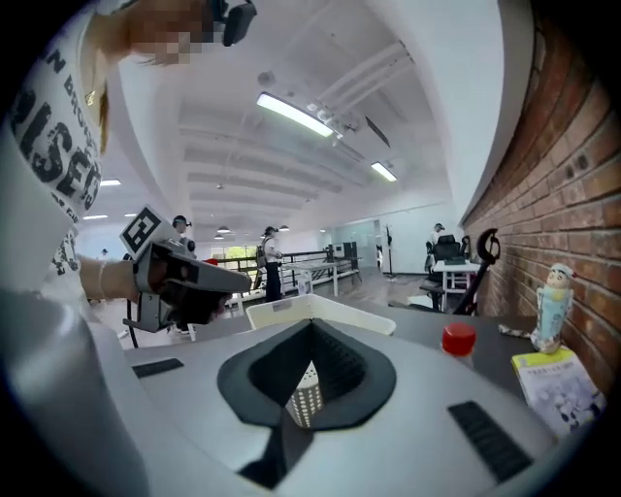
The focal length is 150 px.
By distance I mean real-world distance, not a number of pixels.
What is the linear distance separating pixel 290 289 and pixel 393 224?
392.0cm

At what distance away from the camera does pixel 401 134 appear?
2228 mm

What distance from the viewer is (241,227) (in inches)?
239.65

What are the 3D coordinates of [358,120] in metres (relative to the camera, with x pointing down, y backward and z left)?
(-1.947, -1.777, -0.703)

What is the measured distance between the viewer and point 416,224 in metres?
3.969

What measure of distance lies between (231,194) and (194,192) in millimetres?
1439

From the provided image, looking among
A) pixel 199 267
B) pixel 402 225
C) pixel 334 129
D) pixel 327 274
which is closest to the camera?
pixel 199 267

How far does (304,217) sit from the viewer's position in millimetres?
7552

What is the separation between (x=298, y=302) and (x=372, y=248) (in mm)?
5315

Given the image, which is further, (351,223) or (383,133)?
(351,223)

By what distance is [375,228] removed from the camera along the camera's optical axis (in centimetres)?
518.8

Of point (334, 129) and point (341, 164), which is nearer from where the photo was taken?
point (334, 129)

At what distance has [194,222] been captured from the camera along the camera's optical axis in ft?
17.266

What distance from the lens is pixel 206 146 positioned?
2.576 m

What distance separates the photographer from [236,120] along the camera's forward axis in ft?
6.501

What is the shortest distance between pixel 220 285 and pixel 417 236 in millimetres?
5100

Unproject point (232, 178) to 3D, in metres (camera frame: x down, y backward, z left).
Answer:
(-2.382, -4.375, 2.747)
